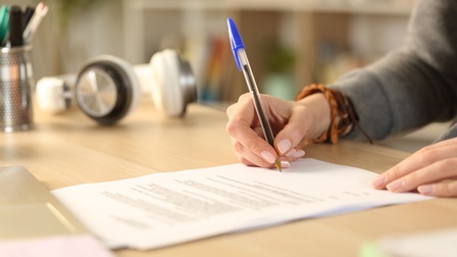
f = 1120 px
Question: Compare the depth of the headphones and the ballpoint pen seen at (250, 84). Which is farther?
(a) the ballpoint pen (b) the headphones
Answer: b

Question: Compare the depth of the headphone ear cup seen at (107, 89) and the document. Which is farther?
(a) the document (b) the headphone ear cup
Answer: b

Question: Determine whether the headphone ear cup seen at (107, 89) is wider than 16 centimetres.
(a) Yes (b) No
Answer: b

Question: What's larger, the ballpoint pen seen at (250, 84) or the headphones?
(a) the headphones (b) the ballpoint pen
Answer: a

Question: how long is the thing, the document
(a) 17.0 centimetres (b) 10.0 centimetres (c) 48.9 centimetres (d) 28.8 centimetres
Answer: d

